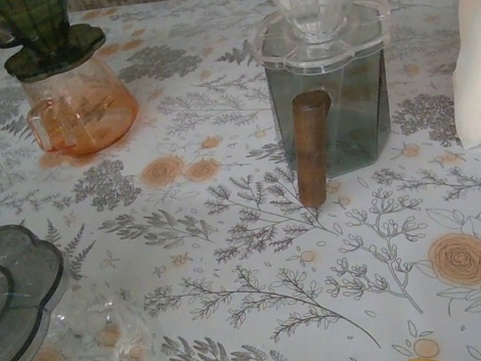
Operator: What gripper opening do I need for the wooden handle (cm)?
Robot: 1.8 centimetres, roughly.
